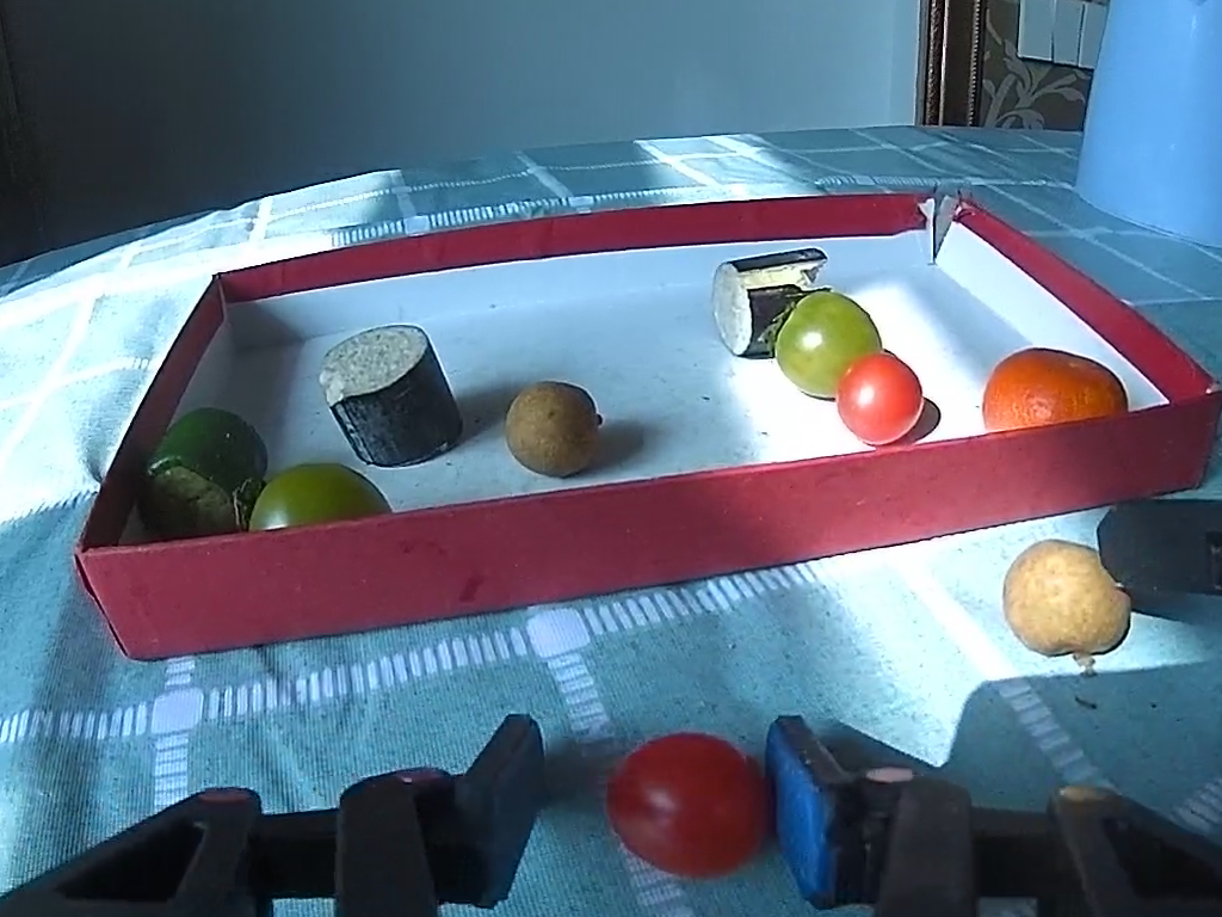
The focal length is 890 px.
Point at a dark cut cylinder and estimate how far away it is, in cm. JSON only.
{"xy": [387, 391], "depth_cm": 23.2}
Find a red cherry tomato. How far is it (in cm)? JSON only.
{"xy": [685, 800], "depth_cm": 13.6}
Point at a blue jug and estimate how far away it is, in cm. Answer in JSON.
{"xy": [1183, 137], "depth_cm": 45.3}
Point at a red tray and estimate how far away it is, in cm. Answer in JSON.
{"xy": [726, 472], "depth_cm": 19.3}
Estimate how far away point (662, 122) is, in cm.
106.2
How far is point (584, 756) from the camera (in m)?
0.172
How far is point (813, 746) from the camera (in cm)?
12.7
